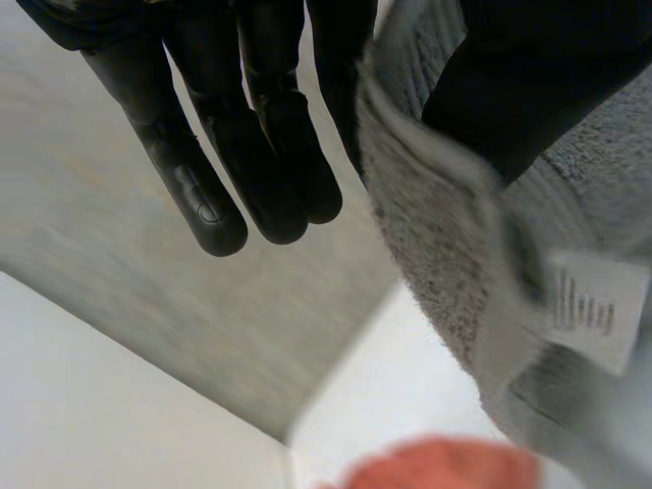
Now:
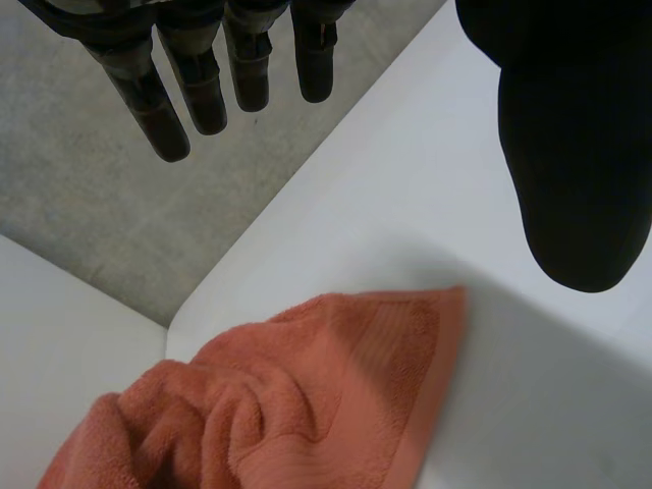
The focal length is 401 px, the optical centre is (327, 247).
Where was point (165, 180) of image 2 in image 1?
[284, 324]
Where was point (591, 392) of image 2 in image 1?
out of view
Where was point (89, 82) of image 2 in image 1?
[232, 259]
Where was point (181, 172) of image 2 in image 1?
[296, 316]
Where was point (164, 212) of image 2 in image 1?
[283, 348]
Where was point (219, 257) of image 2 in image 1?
[325, 381]
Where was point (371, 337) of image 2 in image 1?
[476, 474]
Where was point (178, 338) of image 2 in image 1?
[301, 456]
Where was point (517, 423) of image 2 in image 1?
out of view
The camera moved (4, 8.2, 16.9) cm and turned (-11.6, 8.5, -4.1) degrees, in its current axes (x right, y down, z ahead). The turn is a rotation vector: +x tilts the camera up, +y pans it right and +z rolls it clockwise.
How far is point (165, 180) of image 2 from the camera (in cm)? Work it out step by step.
Match in image 1: (284, 324)
Lens distortion: small
With the camera's turn undone = (284, 324) rotated by (11.6, -8.5, 4.1) degrees = (221, 237)
Shift in y = 237 - 180 = 57 px
Pixels from centre = 237 - 247 = -10 px
Depth = (focal length · move down - pixels from centre · move ahead) / shift = (401 · 8.2 - (-10) · 16.9) / 57 = (3288.2 - (-169)) / 57 = 3457.2 / 57 = 60.7 cm
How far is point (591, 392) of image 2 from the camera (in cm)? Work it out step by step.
Match in image 1: out of view, so can't triangulate
Estimated depth ≈ 15.8 cm
